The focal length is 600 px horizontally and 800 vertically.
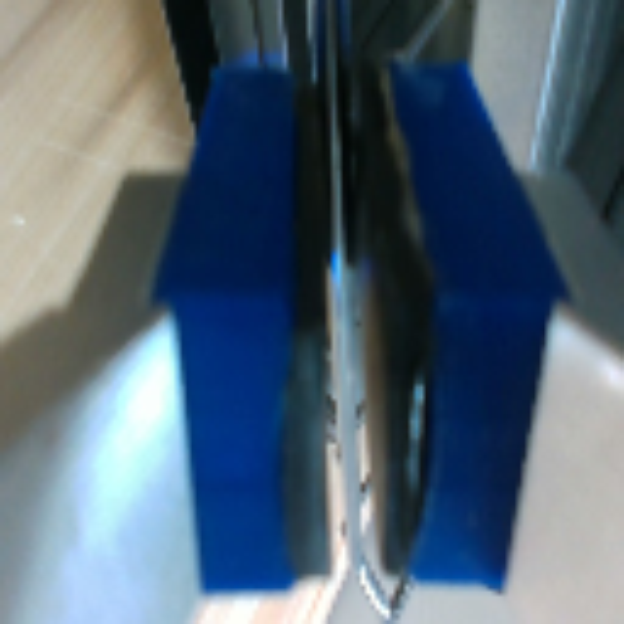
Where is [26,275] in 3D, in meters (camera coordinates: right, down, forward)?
(-0.074, -0.007, 0.158)

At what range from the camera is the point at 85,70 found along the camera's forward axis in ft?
0.502

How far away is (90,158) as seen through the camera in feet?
0.536

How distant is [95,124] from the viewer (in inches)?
6.33

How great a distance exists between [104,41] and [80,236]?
0.040m

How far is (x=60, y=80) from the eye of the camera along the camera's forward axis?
14.8cm

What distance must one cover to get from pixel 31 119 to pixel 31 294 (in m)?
0.036

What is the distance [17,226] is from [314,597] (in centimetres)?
40.9

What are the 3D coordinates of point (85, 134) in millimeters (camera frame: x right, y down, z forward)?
(-59, -35, 159)

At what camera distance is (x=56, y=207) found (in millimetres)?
159

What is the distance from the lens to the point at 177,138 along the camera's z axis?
189mm

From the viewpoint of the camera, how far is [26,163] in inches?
5.82

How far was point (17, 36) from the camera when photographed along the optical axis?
0.135 metres

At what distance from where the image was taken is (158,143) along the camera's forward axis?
182mm

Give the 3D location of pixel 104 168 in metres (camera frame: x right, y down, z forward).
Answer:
(-0.058, -0.030, 0.169)

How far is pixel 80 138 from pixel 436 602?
0.534m

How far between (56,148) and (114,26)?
28 millimetres
